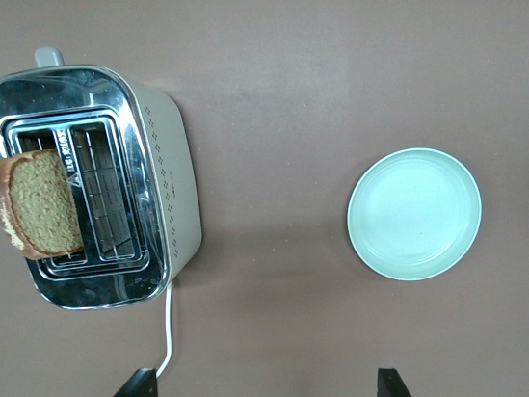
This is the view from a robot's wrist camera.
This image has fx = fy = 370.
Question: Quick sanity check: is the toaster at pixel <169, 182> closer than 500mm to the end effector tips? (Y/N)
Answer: Y

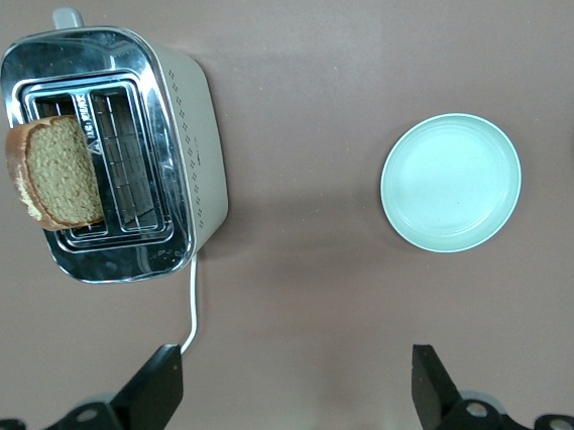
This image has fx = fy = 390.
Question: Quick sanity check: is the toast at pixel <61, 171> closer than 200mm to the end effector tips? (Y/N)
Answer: N

